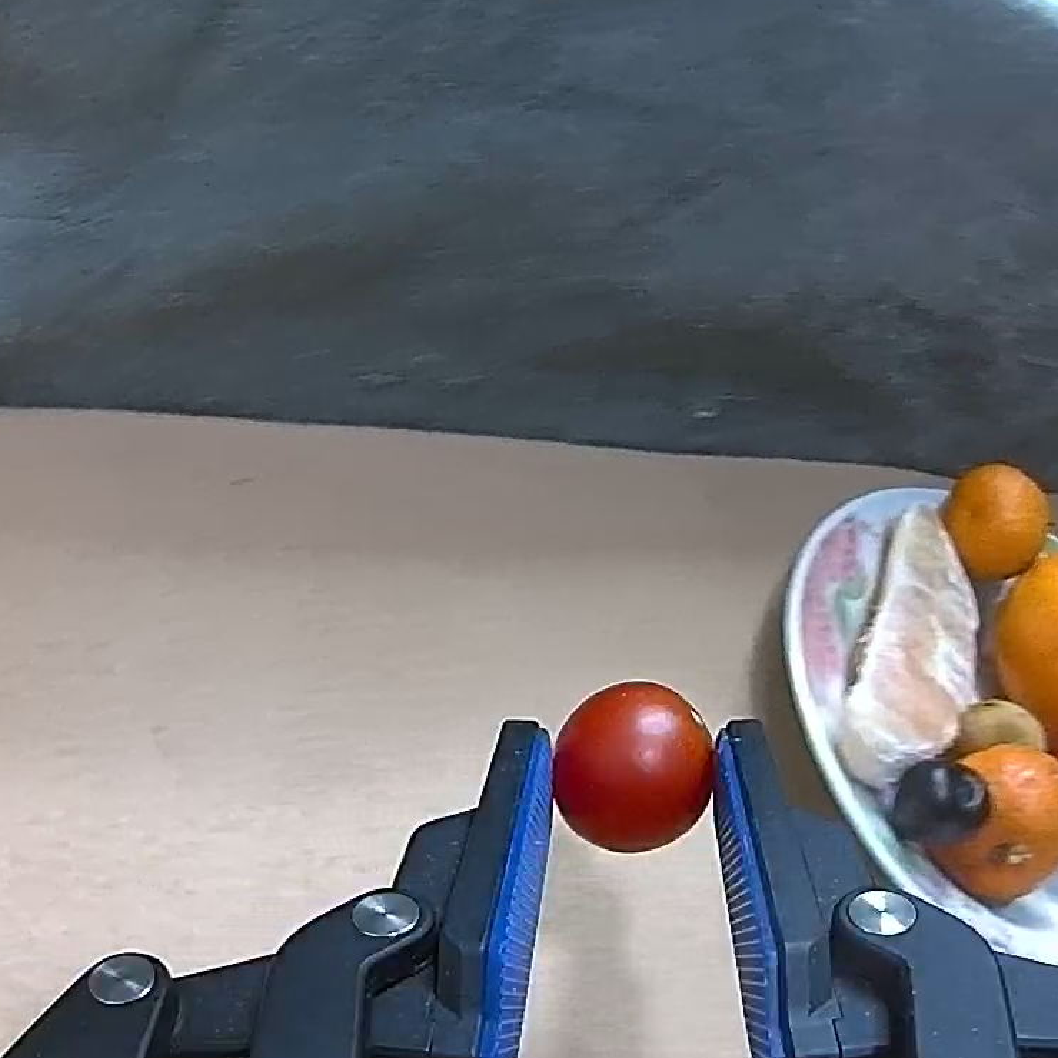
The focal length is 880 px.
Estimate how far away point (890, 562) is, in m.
0.25
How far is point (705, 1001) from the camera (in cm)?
17.1
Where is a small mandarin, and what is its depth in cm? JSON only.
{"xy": [998, 518], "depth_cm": 25.8}
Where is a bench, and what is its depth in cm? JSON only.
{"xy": [9, 715], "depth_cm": 15.0}
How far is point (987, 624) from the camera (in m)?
0.28
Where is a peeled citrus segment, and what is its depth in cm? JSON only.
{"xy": [917, 651], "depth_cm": 23.2}
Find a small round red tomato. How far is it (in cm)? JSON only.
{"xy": [634, 765], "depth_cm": 11.9}
